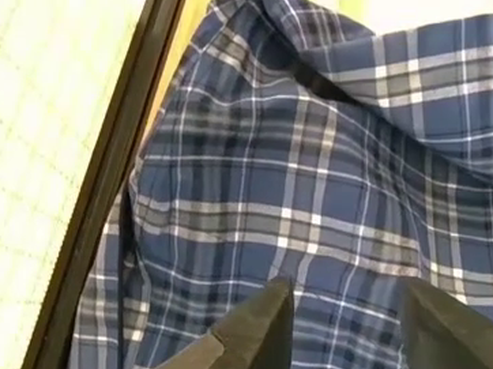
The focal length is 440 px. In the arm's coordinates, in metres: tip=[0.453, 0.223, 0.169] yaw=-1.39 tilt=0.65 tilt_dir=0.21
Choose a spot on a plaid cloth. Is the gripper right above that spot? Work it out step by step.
Plaid cloth: pixel (465, 153)
Spot straight below the gripper: (338, 333)
Offset right in the image ≈ 0.071 m
Offset up in the image ≈ 0.096 m
Image right, in the arm's axes = (cos(yaw), sin(yaw)) = (cos(-1.39), sin(-1.39)) = (0.180, -0.984)
Image up, in the arm's axes = (-sin(yaw), cos(yaw)) = (0.984, 0.180)
Move = offset right × image right + offset up × image up = 0.071 × (0.180, -0.984) + 0.096 × (0.984, 0.180) = (0.107, -0.053) m
New position = tip + move = (0.453, 0.223) + (0.107, -0.053) = (0.560, 0.170) m
Length of the move = √(0.107² + (-0.053)²) = 0.119 m
Lined up (within 0.02 m)? 0.119 ≥ 0.02, so no
